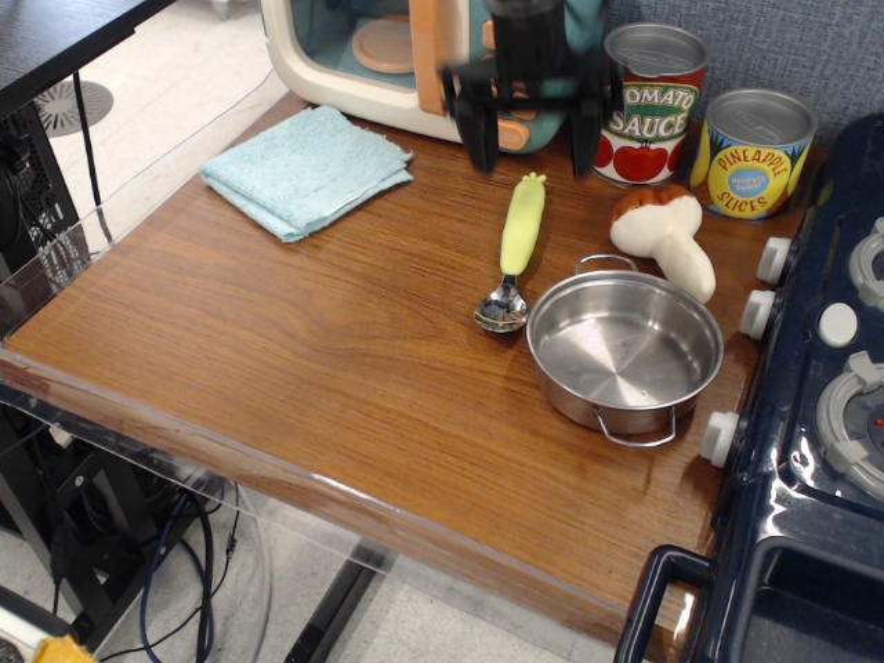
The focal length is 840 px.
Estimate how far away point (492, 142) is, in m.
0.496
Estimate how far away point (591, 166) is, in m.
0.476
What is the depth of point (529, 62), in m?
0.433
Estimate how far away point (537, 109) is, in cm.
46.3
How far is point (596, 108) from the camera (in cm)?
44.3
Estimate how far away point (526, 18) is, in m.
0.404
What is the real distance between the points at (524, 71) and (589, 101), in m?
0.038
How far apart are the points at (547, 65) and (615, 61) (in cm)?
3.7
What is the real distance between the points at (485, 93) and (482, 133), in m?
0.022
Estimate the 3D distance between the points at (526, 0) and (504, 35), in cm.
2.3
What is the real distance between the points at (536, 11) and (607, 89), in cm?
6.4
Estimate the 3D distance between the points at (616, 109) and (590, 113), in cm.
1.7
